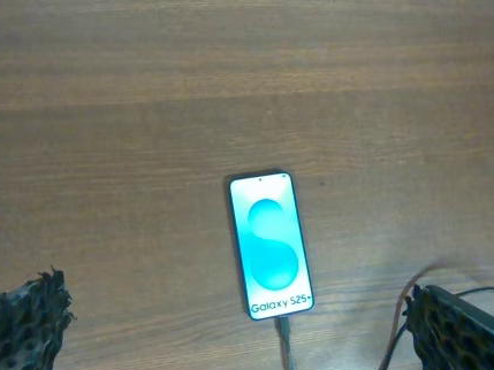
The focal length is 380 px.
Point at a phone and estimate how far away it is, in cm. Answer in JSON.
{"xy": [275, 274], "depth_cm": 41.8}
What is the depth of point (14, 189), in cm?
39.9
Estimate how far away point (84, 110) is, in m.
0.427
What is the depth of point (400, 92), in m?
0.499
